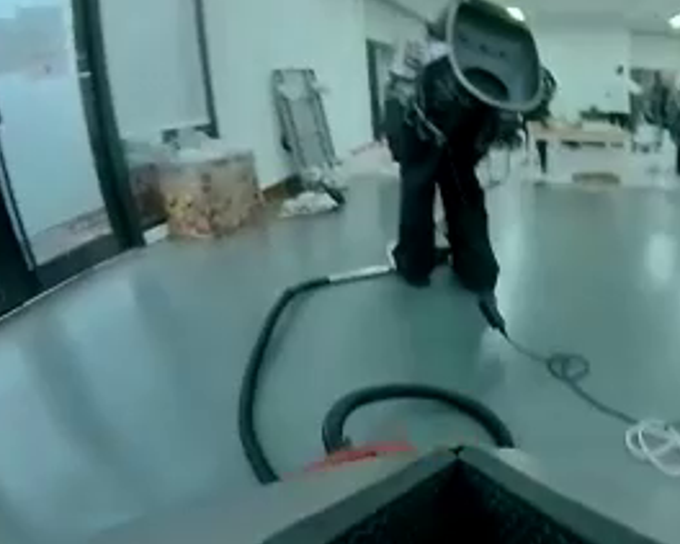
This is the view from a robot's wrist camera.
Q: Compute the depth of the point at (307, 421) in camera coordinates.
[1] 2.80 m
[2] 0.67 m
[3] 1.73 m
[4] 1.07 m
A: [4] 1.07 m
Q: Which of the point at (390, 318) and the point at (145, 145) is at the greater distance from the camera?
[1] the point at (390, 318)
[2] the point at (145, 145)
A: [2] the point at (145, 145)
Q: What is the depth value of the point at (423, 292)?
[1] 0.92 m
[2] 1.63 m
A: [2] 1.63 m
